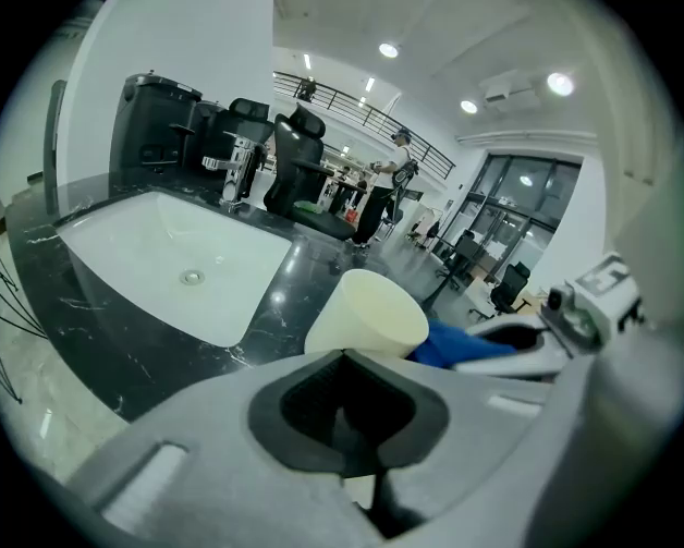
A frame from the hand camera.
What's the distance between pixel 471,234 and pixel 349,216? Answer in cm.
The distance is about 255.0 centimetres.
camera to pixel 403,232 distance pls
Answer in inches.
Its depth is about 222.2 inches.
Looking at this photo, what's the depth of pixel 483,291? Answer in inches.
112.0 inches from the camera.
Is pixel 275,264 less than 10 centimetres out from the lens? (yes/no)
No
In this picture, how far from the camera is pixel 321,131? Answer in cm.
It's roughly 100.1 centimetres from the lens.
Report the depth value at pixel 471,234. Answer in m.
About 2.640 metres.
